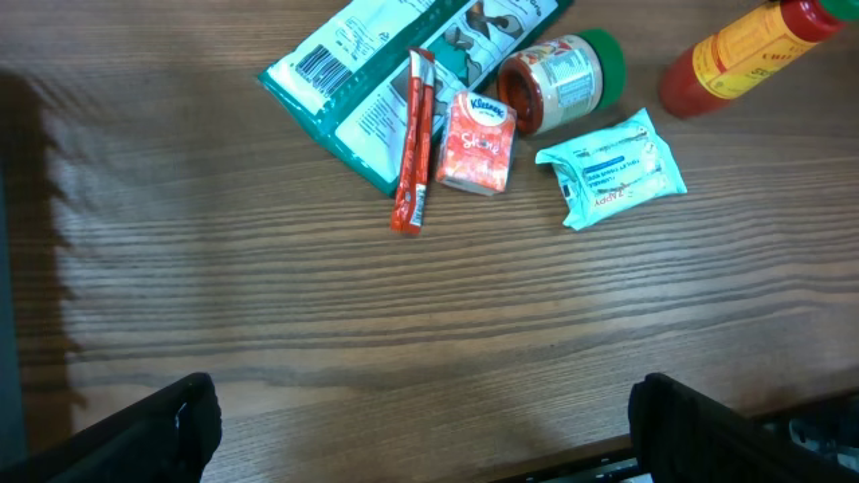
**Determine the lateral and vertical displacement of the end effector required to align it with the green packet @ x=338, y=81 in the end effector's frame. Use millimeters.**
left by 73 millimeters / up by 35 millimeters

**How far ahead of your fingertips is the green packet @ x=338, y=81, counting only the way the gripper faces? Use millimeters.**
295 millimeters

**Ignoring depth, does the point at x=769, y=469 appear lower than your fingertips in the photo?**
yes

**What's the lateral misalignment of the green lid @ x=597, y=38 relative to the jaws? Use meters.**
right by 0.132 meters

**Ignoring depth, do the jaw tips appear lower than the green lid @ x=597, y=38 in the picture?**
yes

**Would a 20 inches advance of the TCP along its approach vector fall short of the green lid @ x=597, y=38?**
no

